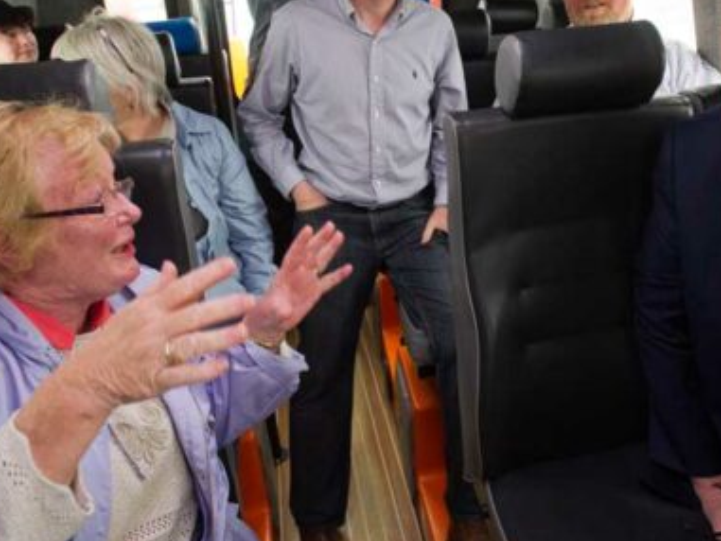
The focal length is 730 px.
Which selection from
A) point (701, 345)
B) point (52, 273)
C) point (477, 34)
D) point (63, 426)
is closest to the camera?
point (63, 426)

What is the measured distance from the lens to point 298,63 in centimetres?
228

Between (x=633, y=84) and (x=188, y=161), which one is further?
(x=188, y=161)

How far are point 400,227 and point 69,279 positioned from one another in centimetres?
122

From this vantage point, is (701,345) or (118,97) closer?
(701,345)

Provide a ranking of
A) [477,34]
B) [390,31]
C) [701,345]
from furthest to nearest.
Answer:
[477,34] → [390,31] → [701,345]

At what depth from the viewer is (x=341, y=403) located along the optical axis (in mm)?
2309

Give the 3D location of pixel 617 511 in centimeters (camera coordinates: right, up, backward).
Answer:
(54, -50, -154)

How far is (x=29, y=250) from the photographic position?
1205mm

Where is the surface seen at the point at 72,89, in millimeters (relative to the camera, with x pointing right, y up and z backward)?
(-638, 407, -1667)

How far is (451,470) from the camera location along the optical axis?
7.30ft

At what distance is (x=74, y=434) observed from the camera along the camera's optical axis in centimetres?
87

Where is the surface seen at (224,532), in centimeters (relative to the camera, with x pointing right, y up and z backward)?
(-25, -48, -143)

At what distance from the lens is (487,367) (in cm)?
163

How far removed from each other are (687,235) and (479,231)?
1.41 ft

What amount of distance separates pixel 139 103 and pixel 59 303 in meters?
1.17

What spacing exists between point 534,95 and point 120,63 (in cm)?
139

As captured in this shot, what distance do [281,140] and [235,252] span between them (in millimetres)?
405

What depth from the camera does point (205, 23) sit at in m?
4.08

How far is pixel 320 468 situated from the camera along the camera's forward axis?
2333 millimetres

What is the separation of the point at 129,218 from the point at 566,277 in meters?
0.94

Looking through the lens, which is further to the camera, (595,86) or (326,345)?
(326,345)

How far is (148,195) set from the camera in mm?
1542
